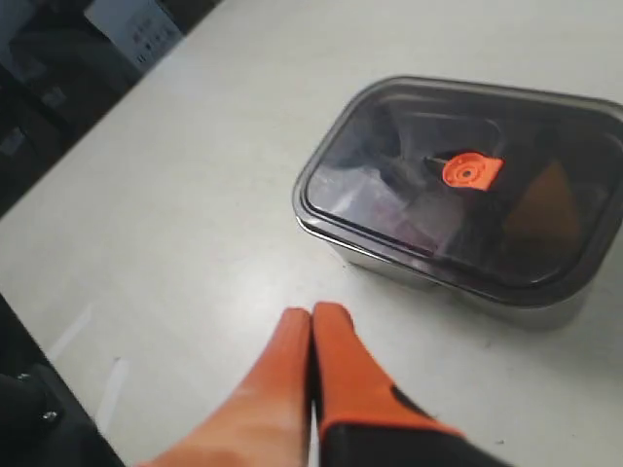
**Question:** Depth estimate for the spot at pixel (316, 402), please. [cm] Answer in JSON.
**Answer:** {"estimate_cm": 10.3}

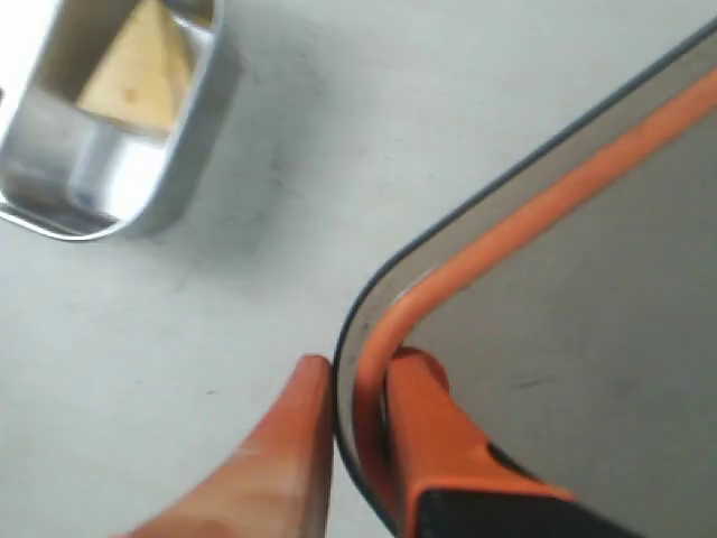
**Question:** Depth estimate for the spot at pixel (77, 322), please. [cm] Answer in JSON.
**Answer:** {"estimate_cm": 30.3}

